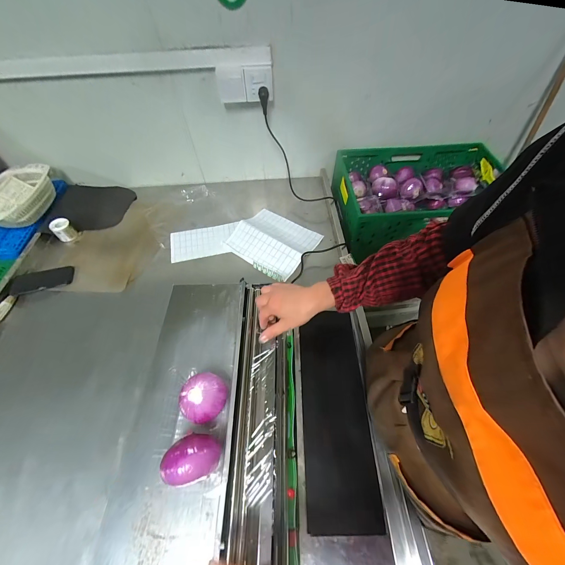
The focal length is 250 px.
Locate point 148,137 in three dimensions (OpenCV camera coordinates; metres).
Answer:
(-0.551, -0.595, 1.008)

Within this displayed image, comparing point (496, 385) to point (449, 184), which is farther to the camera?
point (449, 184)

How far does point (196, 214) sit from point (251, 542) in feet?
3.07

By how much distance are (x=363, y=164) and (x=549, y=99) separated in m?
0.63

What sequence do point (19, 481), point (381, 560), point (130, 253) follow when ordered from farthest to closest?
point (130, 253) > point (19, 481) > point (381, 560)

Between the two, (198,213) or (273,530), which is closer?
(273,530)

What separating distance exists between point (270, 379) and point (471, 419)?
1.057 ft

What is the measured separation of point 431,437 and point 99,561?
18.56 inches

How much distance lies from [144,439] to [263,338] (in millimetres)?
259

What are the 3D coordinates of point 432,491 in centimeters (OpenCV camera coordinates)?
(20.8, 28.9, 33.9)

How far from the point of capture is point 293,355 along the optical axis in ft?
1.76

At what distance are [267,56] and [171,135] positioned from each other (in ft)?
1.56

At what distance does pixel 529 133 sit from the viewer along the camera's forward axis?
0.99m

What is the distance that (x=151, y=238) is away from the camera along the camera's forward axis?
2.841 feet

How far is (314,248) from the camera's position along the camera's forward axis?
852mm

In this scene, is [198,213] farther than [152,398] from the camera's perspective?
Yes

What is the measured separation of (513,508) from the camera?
168 mm

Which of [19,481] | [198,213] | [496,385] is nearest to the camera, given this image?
[496,385]

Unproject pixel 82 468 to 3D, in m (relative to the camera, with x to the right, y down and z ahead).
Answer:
(-0.424, 0.394, 0.521)

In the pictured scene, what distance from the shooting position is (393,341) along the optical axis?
47.1 cm

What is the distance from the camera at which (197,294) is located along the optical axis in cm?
57.3

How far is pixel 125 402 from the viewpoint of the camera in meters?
0.59

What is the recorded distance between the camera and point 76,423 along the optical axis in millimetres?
558
